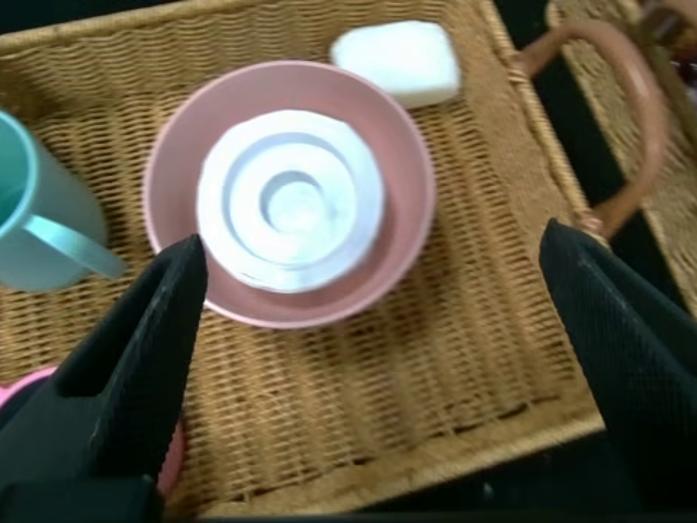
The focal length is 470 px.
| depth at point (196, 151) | 0.263 metres. |
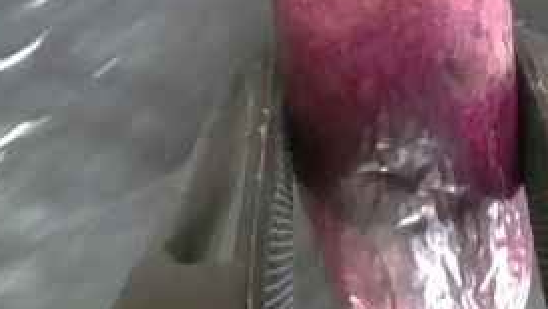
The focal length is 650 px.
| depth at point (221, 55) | 0.204 metres. |
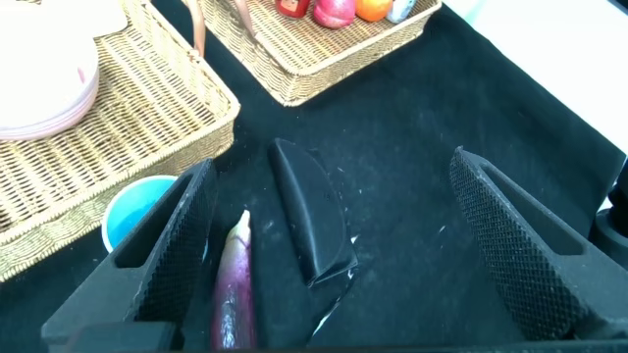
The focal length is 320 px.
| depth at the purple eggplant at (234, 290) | 0.294 metres. |
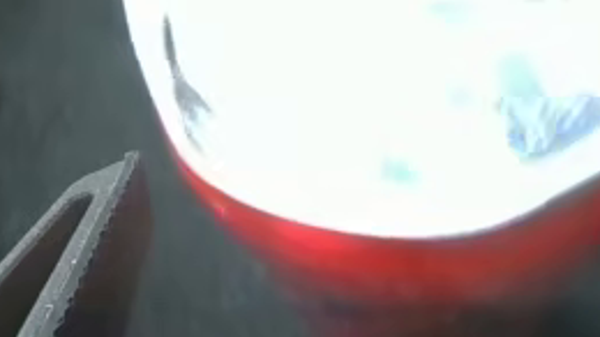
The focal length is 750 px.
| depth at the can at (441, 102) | 0.058 metres. |
